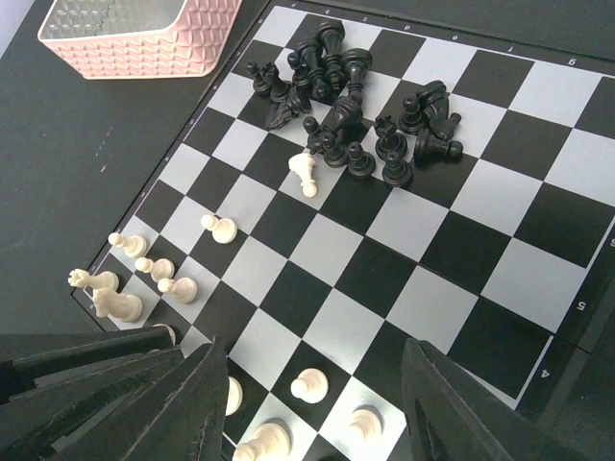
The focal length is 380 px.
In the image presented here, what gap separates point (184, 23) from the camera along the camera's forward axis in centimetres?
27.5

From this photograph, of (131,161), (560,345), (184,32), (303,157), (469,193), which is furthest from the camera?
(131,161)

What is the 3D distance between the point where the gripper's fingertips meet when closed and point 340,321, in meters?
0.098

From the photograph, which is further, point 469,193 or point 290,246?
point 290,246

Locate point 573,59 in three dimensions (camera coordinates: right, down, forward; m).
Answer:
(0.139, -0.089, 0.192)

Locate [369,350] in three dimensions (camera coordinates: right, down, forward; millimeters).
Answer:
(32, 57, 182)

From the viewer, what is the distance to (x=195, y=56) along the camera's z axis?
296mm

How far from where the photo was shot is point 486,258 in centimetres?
17.7

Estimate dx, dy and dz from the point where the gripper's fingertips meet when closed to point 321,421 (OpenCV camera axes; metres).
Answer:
(0.006, 0.058, 0.084)

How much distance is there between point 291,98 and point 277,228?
3.14 inches

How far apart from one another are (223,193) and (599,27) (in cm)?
23.4

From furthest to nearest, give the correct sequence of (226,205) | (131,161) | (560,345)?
(131,161), (226,205), (560,345)

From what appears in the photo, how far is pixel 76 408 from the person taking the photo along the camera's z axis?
13.7cm

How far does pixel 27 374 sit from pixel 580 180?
0.839 feet

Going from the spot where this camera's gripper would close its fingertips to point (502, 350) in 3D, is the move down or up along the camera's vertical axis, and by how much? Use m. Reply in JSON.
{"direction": "down", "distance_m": 0.018}

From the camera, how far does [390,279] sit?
0.189m

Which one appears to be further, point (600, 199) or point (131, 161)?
point (131, 161)

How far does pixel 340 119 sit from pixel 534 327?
14.2 cm

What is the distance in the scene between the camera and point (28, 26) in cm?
47.2

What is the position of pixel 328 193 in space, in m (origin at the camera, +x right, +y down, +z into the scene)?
(0.014, -0.022, 0.218)

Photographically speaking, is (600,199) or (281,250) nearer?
(600,199)

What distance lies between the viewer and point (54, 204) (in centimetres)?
33.3

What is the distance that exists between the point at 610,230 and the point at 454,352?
8.6 cm

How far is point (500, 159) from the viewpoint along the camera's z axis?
0.189 metres

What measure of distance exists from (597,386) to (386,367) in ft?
0.286

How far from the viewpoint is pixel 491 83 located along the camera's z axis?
0.667 feet

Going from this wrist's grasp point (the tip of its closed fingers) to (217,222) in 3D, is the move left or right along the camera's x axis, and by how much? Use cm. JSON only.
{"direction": "left", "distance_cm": 5.3}
